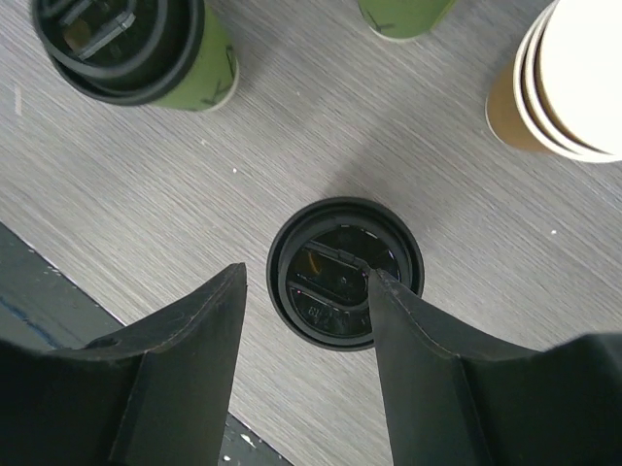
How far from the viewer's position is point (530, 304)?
11.49 inches

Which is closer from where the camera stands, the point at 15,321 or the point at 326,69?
the point at 326,69

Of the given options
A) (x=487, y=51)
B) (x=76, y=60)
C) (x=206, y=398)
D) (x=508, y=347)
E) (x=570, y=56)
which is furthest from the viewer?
(x=487, y=51)

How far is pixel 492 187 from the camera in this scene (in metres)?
0.284

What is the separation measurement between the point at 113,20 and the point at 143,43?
1.8 cm

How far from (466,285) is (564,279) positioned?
0.234ft

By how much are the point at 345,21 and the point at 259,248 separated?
186mm

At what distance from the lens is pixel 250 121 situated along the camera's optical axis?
0.301 metres

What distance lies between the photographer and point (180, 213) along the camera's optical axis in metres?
0.318

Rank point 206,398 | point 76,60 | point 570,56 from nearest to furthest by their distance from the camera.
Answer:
point 206,398
point 570,56
point 76,60

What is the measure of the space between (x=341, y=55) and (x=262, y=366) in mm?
261

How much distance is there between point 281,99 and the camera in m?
0.296

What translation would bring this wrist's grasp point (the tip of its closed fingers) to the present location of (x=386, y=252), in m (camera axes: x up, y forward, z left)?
(0.007, 0.048, -0.041)

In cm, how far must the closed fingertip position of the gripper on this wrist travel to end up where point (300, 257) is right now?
5.3

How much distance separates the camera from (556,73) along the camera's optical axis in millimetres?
164

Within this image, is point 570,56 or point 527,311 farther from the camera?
point 527,311

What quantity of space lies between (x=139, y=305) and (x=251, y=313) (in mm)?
102

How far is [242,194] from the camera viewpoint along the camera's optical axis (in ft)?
1.016

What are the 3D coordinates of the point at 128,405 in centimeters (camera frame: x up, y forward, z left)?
(-2.6, 5.8, 2.8)

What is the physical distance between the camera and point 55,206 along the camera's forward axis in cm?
33.2

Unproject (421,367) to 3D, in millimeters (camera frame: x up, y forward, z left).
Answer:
(-29, 81, -23)

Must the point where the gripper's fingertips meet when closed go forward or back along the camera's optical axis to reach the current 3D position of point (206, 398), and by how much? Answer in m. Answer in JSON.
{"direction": "back", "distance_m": 0.051}

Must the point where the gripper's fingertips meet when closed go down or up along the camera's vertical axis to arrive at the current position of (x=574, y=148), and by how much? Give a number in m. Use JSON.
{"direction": "up", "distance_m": 0.058}

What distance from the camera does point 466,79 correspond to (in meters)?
0.277

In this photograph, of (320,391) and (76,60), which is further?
(320,391)

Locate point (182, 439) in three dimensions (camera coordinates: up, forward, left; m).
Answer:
(-0.045, 0.081, 0.028)

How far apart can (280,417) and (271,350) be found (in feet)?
0.204
